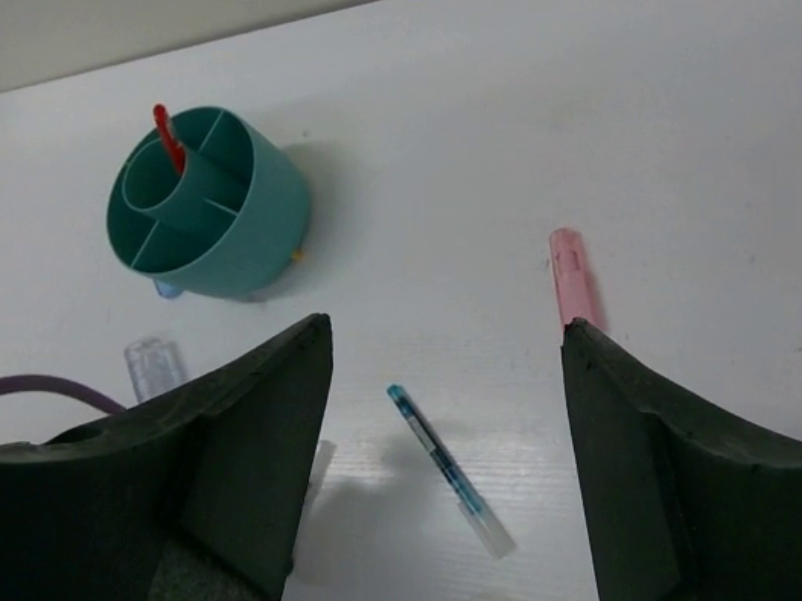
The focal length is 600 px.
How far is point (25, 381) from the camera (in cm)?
58.9
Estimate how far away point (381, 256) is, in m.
0.503
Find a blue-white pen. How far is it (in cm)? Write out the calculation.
Pixel: (474, 507)
Endpoints: (389, 387), (506, 554)
Size in pixels = √((506 − 389)² + (554 − 387)²) = 204 px
True size ≈ 14.3 cm
Depth = focal length × true size ÷ size in pixels = 600 × 14.3 ÷ 204 = 42.1 cm
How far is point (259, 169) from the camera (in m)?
0.462
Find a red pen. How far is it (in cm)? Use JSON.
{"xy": [166, 128], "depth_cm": 43.4}
